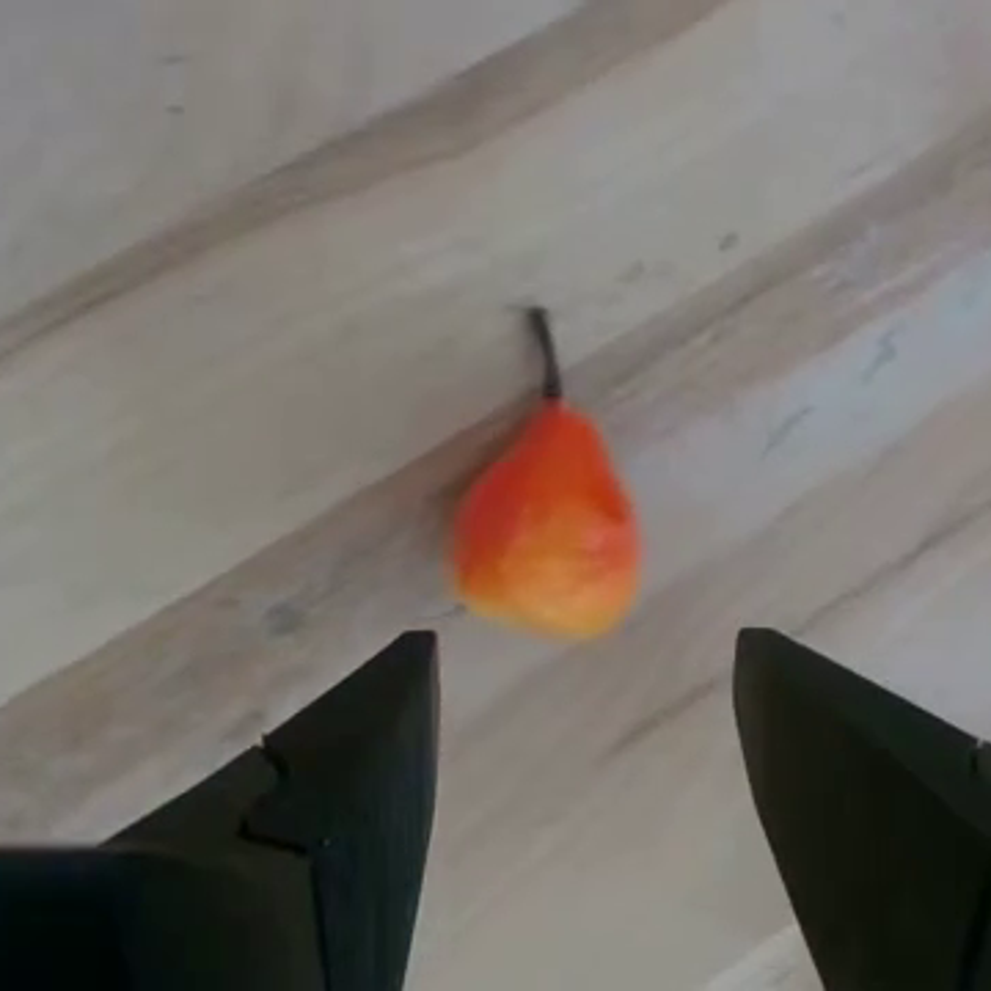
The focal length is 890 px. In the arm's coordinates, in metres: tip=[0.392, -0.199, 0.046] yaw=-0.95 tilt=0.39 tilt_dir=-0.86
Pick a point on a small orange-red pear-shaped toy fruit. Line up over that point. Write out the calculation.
Small orange-red pear-shaped toy fruit: pixel (549, 529)
Going straight down, the gripper lands at: (519, 599)
Offset right in the picture ≈ 0.005 m
Offset up in the picture ≈ 0.010 m
Picture right, in the arm's axes = (cos(yaw), sin(yaw)) = (cos(-0.95), sin(-0.95)) = (0.582, -0.813)
Picture up, in the arm's axes = (-sin(yaw), cos(yaw)) = (0.813, 0.582)
Move = offset right · picture right + offset up · picture up = 0.005 · (0.582, -0.813) + 0.010 · (0.813, 0.582) = (0.011, 0.002) m
Target = tip + move = (0.392, -0.199) + (0.011, 0.002) = (0.403, -0.197) m
Length of the move = √(0.011² + 0.002²) = 0.011 m
Lined up before the move (within 0.02 m)? 0.011 < 0.02, so yes
